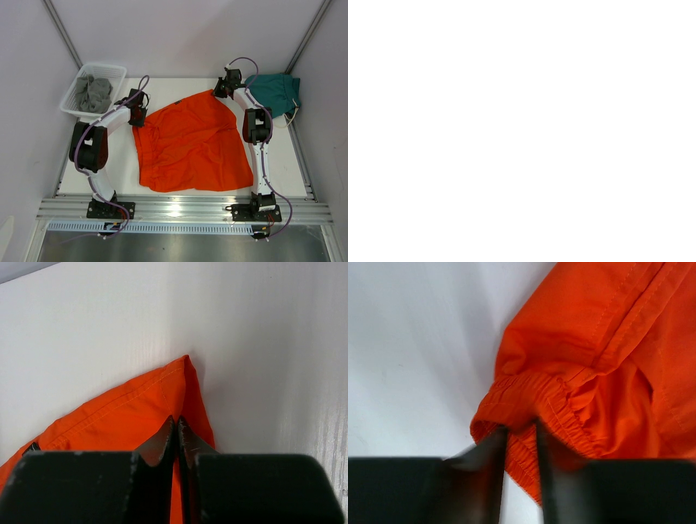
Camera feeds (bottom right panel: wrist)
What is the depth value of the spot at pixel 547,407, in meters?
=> The spot at pixel 547,407 sits about 0.141 m away.
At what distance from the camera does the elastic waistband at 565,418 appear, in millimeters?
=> Approximately 155 mm.
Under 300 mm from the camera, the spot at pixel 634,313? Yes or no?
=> yes
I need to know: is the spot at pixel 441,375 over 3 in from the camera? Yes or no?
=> yes
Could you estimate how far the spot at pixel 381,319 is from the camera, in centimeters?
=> It's about 17.2 cm away.
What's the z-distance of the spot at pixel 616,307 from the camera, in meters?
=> Roughly 0.142 m from the viewpoint.
